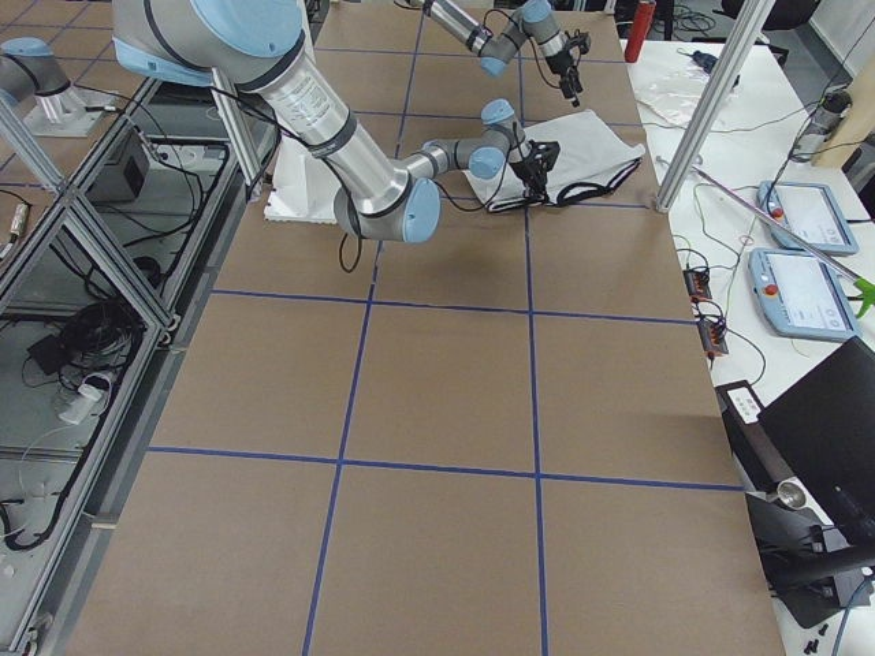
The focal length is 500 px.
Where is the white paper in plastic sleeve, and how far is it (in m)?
(670, 89), 1.980 m
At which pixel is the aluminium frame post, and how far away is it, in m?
(749, 23), 1.016 m
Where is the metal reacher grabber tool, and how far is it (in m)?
(862, 289), 1.314 m
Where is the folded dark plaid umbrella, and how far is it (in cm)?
(699, 56), 207.9 cm
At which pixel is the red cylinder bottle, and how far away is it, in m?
(643, 21), 1.988 m
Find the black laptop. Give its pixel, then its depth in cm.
(804, 458), 92.9 cm
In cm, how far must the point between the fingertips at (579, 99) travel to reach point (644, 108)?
45.7
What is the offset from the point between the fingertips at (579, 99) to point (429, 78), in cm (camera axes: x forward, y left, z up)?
24.3, 47.7, 18.1
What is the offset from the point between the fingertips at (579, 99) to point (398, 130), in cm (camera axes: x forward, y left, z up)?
6.0, 57.8, -7.8
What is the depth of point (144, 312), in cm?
201.2
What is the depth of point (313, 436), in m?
1.05
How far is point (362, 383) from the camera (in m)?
1.12
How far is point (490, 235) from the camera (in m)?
1.39
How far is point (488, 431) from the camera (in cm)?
105.9
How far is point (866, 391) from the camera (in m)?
0.78
